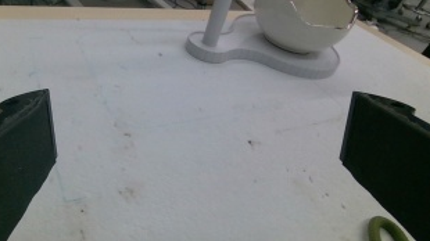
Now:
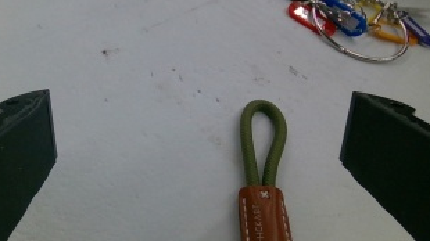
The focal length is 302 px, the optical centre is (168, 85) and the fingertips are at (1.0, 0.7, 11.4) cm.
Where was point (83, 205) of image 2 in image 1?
out of view
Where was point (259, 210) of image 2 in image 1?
out of view
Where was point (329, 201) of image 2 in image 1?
out of view
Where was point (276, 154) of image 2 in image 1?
out of view
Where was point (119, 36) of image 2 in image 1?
[259, 132]
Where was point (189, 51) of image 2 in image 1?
[315, 158]
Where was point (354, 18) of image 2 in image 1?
out of view
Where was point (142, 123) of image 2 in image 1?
[284, 208]
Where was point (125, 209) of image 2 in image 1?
out of view
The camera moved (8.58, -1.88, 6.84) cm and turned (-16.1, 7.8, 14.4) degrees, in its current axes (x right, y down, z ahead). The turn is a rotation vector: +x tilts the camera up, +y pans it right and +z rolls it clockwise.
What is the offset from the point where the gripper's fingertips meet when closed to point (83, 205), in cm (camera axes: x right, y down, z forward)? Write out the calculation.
Same point in image 1: out of view, so can't triangulate
Depth by eye ≈ 15.4 cm
Right of the camera = (x - centre x) · depth / focal length = (83 - 168) · 15.4 / 302 = -4.3 cm
Down from the camera = (y - centre y) · depth / focal length = (205 - 85) · 15.4 / 302 = 6.1 cm
Offset = (right, down, depth) - fingertips = (-4.3, 6.1, 15.4) - (1.0, 0.7, 11.4) = (-5.3, 5.4, 4.0) cm
If I closed now, would that point be between the fingertips? no
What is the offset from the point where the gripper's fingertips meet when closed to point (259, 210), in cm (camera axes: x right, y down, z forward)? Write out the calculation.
Same point in image 1: out of view, so can't triangulate
Depth by eye ≈ 15.0 cm
Right of the camera = (x - centre x) · depth / focal length = (259 - 168) · 15.0 / 302 = 4.5 cm
Down from the camera = (y - centre y) · depth / focal length = (210 - 85) · 15.0 / 302 = 6.2 cm
Offset = (right, down, depth) - fingertips = (4.5, 6.2, 15.0) - (1.0, 0.7, 11.4) = (3.5, 5.5, 3.6) cm
If I closed now, would that point be between the fingertips? no
